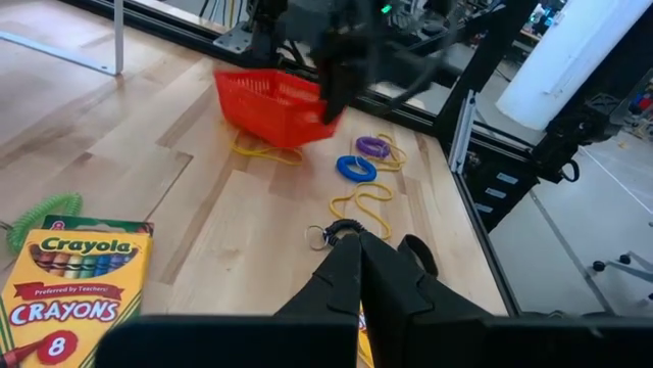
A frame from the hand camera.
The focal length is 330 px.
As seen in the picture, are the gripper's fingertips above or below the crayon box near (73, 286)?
above

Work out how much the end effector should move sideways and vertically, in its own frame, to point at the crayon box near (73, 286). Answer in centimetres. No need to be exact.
left 17 centimetres, then down 7 centimetres

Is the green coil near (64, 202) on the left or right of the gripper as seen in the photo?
left

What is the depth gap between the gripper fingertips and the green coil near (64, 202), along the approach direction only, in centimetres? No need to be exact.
~14 centimetres

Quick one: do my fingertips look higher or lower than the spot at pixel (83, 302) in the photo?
higher

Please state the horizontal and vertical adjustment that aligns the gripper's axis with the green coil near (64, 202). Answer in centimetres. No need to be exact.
left 22 centimetres, then down 4 centimetres

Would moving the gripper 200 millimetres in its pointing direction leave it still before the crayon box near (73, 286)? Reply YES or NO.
NO

